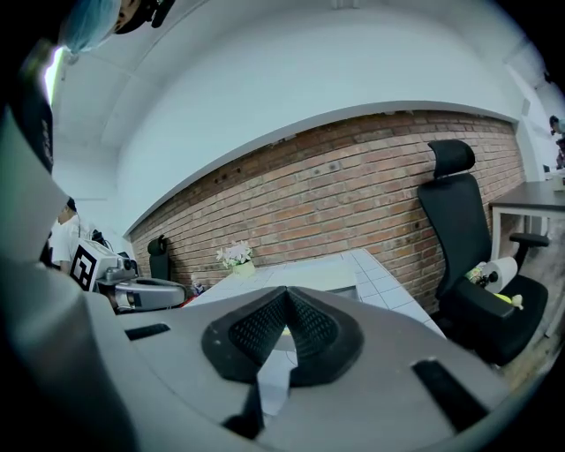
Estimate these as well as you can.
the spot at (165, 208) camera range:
108 cm
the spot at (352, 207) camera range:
64 cm
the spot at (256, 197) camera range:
78 cm
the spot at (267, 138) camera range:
62 cm
